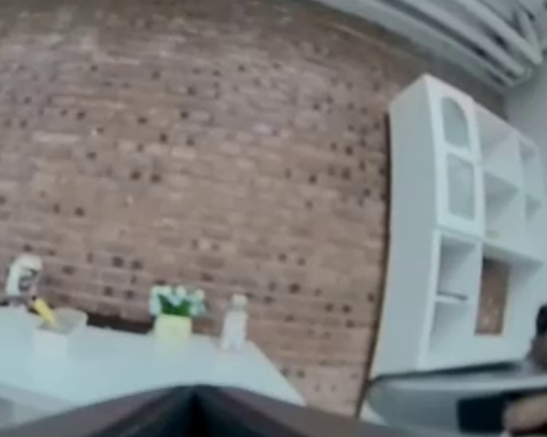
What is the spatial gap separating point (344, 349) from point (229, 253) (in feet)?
2.145

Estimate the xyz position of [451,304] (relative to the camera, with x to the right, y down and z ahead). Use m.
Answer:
(0.797, 0.351, 1.194)

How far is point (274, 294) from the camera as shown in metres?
1.109

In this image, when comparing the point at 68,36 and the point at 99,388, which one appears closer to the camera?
the point at 99,388

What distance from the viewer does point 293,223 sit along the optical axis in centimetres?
118.2

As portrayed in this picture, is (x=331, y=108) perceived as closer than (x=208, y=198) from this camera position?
No

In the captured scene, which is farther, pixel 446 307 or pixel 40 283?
pixel 446 307

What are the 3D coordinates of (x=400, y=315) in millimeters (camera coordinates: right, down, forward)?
(518, 370, 1106)

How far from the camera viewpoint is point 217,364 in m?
0.678

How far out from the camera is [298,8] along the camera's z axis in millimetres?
1420

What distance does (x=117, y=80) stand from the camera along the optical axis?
1.031 metres

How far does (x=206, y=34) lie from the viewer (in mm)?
1205

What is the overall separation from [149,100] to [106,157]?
0.303m

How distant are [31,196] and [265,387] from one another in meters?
1.064

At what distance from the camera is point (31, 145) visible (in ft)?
2.837

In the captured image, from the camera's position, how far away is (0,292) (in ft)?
2.415

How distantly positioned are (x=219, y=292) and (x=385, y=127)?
1.138 m

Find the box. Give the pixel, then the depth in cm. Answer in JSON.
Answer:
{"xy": [66, 323], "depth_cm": 53.2}
